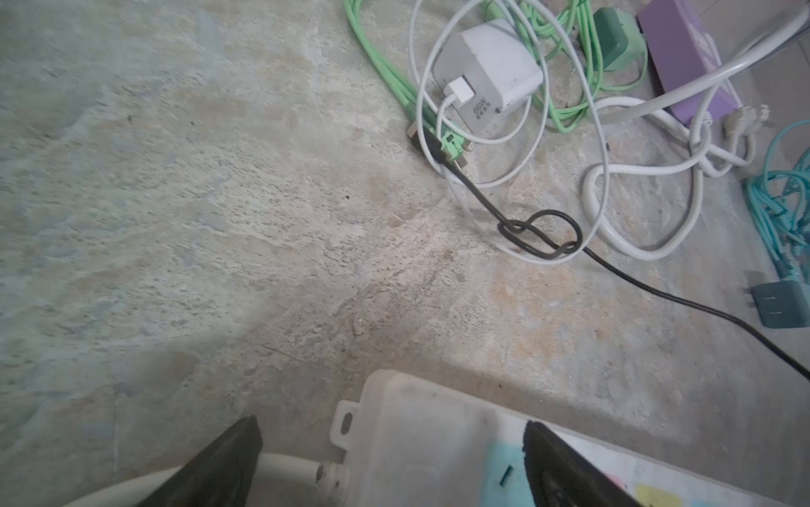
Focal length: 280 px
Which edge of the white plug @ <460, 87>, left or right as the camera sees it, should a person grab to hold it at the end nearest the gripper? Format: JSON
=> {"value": "left"}
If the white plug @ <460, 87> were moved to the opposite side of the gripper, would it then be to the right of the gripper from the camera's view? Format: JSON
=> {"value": "no"}
